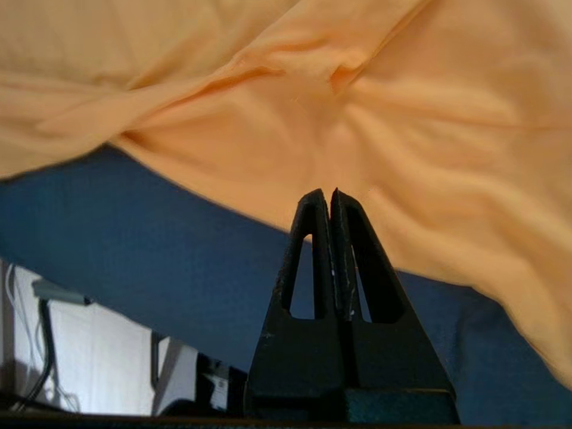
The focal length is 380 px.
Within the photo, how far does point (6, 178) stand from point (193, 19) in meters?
0.23

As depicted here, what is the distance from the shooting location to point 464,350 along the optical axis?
0.21 m

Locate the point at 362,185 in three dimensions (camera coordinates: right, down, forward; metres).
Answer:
(0.041, -0.016, 0.206)

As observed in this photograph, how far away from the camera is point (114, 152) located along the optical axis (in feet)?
0.95

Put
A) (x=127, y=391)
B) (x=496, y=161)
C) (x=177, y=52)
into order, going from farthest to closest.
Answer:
(x=127, y=391), (x=177, y=52), (x=496, y=161)

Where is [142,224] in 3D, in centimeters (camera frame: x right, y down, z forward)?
(-11.0, 0.8, 29.4)

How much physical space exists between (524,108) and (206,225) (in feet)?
0.65

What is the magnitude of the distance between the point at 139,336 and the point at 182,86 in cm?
103.8

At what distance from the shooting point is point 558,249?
0.523ft

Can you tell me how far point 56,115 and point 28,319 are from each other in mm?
1298

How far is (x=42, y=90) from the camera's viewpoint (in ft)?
0.94

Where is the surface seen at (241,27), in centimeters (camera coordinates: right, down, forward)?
(-2.6, -10.8, 22.0)

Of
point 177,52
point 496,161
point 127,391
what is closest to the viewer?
point 496,161

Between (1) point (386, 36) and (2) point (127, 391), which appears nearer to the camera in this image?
(1) point (386, 36)

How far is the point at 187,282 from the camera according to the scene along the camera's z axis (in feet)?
0.96

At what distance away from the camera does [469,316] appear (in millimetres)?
205

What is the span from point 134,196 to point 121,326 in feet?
3.23

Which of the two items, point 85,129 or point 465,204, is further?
point 85,129

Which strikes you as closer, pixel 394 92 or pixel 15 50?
pixel 394 92

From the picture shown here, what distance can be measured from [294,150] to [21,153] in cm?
23.3

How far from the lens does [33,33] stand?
283 mm

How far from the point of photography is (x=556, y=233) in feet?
0.52

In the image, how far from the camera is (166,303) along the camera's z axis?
31.4 centimetres
